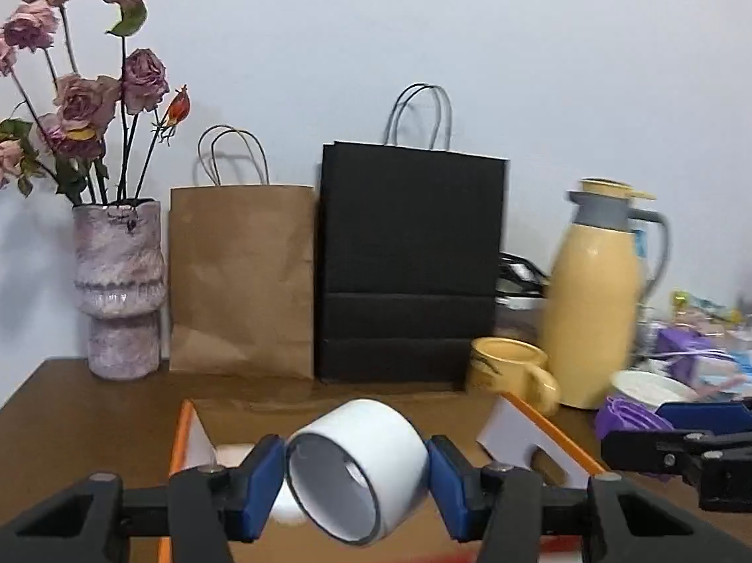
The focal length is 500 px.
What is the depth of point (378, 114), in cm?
70.2
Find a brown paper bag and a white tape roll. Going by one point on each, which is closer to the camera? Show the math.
Brown paper bag: at (240, 243), depth: about 66.4 cm
White tape roll: at (354, 464), depth: about 14.3 cm
Comparison: 14.3 < 66.4
Closer: white tape roll
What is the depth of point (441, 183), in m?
0.645
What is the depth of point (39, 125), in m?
0.504
